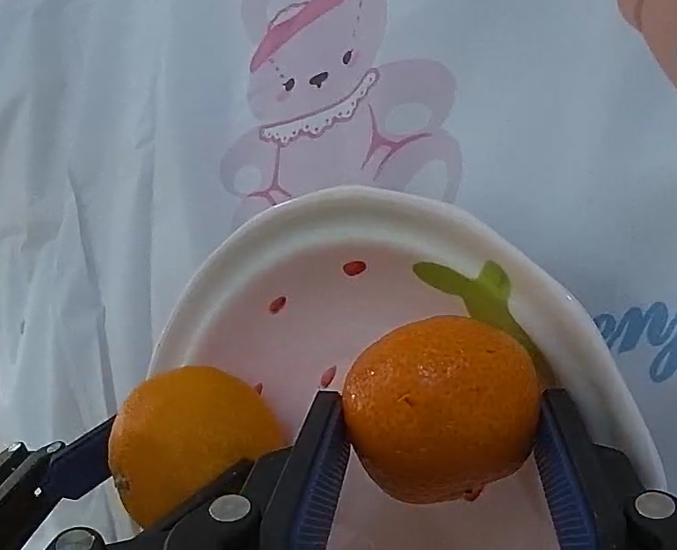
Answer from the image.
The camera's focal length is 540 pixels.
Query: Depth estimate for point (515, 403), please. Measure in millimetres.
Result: 97
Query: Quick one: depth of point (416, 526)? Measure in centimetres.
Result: 15.0
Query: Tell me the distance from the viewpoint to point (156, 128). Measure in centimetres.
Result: 26.4
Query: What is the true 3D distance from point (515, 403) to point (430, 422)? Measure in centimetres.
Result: 1.7
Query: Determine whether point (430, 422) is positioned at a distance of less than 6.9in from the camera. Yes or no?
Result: Yes
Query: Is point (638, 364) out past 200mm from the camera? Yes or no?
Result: No
